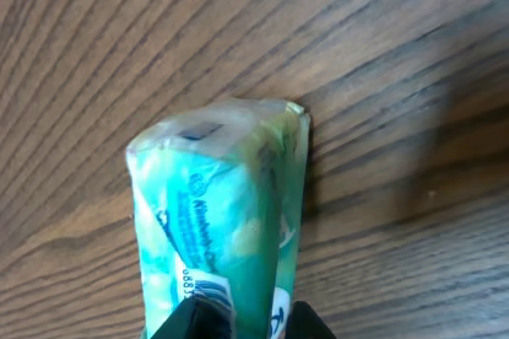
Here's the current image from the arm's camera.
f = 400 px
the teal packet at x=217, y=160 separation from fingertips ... 4.4 centimeters
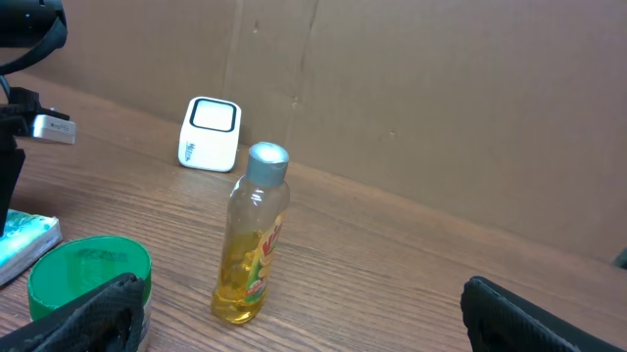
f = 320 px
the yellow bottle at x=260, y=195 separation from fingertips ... 15.2 centimeters
